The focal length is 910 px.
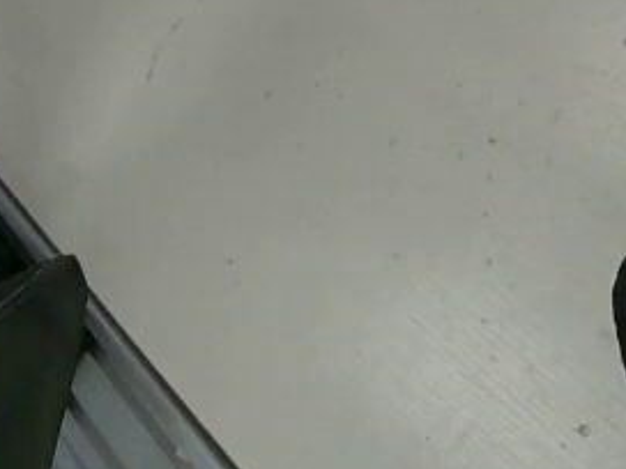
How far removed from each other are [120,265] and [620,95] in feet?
0.940

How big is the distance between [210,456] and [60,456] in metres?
0.105

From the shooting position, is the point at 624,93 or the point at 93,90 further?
the point at 93,90

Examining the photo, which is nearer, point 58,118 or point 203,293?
point 203,293

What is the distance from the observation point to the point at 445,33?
0.410 meters

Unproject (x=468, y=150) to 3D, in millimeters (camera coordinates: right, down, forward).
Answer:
(68, -37, 390)

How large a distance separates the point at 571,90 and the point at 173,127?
234 millimetres

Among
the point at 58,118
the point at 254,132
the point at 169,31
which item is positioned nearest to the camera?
the point at 254,132

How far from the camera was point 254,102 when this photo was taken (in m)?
0.476

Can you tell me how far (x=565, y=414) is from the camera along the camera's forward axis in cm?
34.2

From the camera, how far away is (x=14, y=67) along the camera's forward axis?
2.042 feet

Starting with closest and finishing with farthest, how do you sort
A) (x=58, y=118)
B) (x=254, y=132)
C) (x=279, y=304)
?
1. (x=279, y=304)
2. (x=254, y=132)
3. (x=58, y=118)

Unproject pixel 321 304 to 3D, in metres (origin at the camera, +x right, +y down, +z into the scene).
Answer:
(0.004, 0.031, 0.421)

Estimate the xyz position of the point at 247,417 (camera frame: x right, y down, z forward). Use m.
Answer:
(-0.030, 0.084, 0.433)

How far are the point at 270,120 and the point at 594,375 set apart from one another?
8.31 inches

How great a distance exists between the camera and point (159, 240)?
496mm

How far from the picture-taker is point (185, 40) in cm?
52.1

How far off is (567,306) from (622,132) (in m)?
0.072

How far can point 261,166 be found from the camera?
0.463 metres

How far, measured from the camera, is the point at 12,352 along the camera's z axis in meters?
0.120

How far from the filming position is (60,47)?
59.5cm

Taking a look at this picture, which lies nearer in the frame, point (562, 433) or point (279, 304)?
point (562, 433)

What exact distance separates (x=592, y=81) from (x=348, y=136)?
0.398 feet
